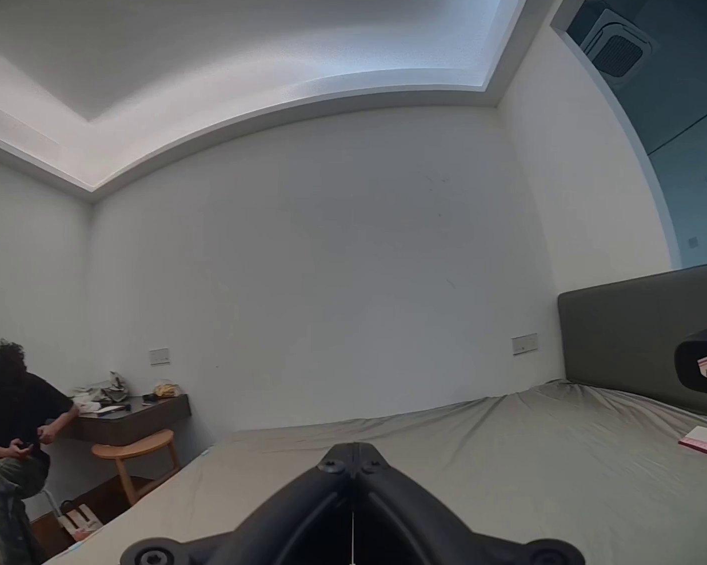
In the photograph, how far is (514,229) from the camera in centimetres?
150.0

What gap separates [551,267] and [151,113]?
3.06m

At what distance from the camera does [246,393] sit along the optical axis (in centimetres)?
142.8

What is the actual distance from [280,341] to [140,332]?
102.3 cm

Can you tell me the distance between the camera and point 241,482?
0.78 meters

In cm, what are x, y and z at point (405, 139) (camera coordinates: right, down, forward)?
(31.7, -90.3, 162.7)

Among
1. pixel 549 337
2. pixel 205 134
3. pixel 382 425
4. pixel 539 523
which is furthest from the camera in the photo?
pixel 205 134

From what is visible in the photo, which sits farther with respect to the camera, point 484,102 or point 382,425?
point 484,102

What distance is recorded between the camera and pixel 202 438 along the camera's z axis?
1.40m

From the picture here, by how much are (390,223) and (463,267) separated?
0.47 meters

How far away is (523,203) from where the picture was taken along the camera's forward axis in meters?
1.52

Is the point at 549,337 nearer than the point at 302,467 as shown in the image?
No

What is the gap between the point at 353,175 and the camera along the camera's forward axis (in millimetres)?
1597

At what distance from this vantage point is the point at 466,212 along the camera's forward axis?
1.53 metres

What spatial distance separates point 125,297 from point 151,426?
992mm

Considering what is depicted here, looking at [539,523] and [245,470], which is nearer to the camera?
[539,523]

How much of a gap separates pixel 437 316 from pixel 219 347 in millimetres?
1227

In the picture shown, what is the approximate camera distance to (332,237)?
60.64 inches

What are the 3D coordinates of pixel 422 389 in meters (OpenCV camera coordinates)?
(0.367, 0.552, 1.383)

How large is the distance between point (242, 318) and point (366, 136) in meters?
1.32

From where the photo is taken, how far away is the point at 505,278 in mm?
1456

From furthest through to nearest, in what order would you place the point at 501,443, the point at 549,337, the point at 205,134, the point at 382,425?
the point at 205,134 > the point at 549,337 > the point at 382,425 > the point at 501,443

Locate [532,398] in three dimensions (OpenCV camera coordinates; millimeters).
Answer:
(921, 561, 1178)
